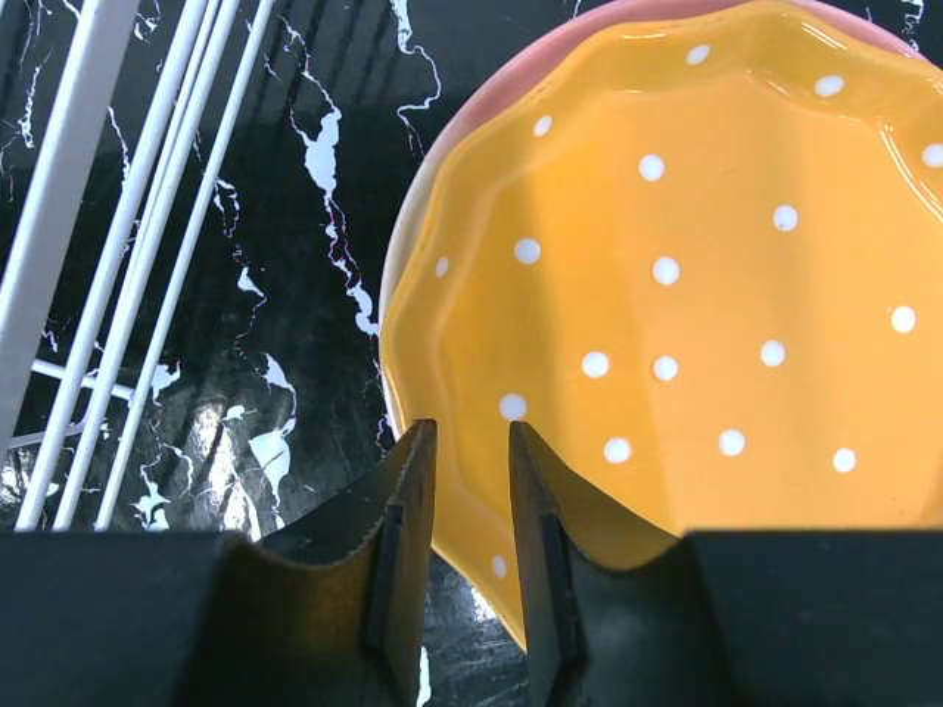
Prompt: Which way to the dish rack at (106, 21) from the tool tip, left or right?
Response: Left.

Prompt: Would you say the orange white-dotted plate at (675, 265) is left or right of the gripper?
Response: Right.

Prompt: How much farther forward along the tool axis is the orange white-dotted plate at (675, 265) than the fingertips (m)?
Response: 0.050 m.

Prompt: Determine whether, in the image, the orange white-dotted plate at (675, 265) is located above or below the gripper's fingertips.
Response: Above.

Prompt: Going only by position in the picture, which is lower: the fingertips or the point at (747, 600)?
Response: The point at (747, 600).

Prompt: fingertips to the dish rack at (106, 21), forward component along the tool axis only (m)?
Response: 0.019 m.

